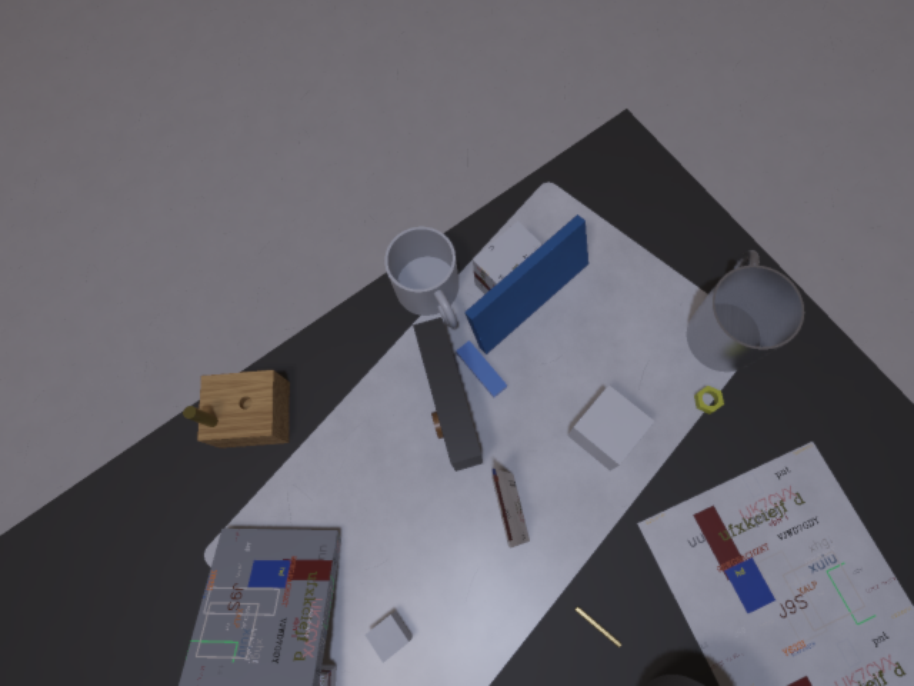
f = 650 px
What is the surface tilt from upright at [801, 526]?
90 degrees.

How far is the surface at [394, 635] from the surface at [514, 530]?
160 mm.

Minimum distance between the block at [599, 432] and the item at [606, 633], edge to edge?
142 mm.

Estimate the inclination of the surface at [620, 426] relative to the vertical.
90 degrees.

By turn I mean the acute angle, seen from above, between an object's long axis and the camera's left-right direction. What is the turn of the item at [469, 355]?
51 degrees.

